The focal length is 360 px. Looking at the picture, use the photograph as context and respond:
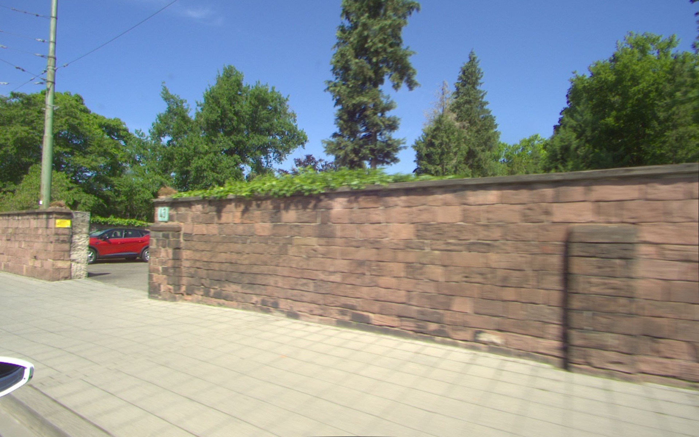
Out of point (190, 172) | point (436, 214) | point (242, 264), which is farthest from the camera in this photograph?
point (190, 172)

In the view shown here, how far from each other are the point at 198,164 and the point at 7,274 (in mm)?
19097

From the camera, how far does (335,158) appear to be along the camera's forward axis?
11.8m

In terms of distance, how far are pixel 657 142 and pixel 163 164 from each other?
36.9 metres

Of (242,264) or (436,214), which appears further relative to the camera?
(242,264)

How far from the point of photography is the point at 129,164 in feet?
111

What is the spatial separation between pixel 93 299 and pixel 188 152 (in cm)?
2478

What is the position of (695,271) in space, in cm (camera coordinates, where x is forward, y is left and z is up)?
(322, -311, -40)

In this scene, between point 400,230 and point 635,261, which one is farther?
point 400,230

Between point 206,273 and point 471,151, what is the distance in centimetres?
2159

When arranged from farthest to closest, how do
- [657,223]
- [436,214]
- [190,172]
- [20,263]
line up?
[190,172] > [20,263] > [436,214] > [657,223]

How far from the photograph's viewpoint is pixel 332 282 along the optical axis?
5295 mm

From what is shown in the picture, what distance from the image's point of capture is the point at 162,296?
750cm

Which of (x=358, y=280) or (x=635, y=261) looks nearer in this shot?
(x=635, y=261)

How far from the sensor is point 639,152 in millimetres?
24860

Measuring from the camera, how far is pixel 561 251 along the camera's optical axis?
3.67 m

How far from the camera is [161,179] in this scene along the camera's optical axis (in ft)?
102

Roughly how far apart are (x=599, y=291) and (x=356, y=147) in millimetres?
9430

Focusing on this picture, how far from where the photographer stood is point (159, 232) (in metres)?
7.65

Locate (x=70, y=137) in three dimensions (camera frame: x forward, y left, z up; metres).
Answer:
(29.70, 23.22, 7.02)

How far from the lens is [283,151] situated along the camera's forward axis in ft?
118

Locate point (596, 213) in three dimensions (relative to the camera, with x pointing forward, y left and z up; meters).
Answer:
(3.63, -2.51, 0.12)

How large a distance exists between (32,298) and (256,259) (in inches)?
214
